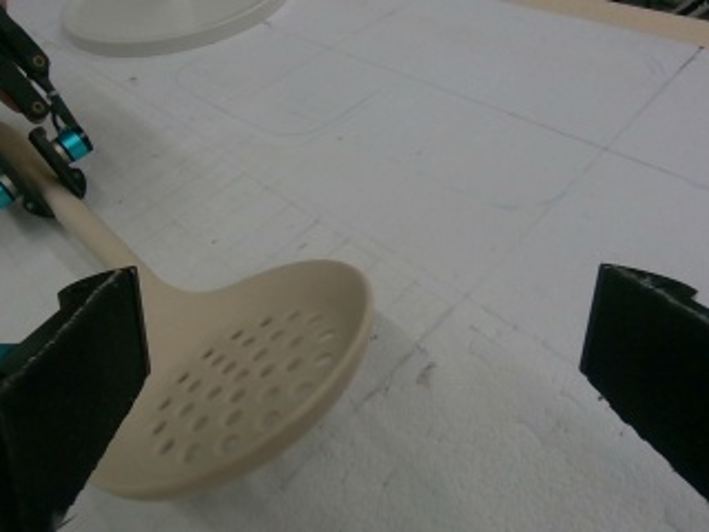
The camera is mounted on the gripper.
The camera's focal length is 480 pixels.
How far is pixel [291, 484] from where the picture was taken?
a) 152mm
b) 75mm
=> a
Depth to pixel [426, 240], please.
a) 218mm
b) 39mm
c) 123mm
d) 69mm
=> a
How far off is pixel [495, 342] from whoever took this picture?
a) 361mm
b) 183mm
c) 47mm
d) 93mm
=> b
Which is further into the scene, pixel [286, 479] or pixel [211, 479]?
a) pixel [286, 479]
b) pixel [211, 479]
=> a
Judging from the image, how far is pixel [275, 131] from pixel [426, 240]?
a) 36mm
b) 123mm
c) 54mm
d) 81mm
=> b
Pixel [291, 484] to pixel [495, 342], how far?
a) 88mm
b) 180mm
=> a
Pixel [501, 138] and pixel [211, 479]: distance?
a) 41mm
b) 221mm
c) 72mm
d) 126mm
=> b
